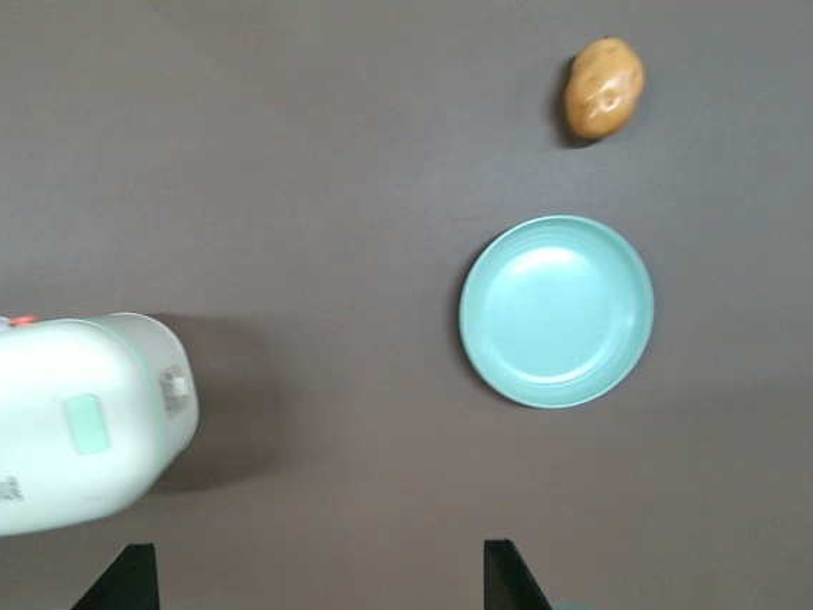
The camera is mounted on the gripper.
The breadth of the potato is about 66 millimeters.
The potato at (608, 75) and the plate at (558, 302) sit about 219 millimeters from each other.
From where the picture was taken, the plate is about 583 millimeters away.
For the plate, the width is 199 millimeters.
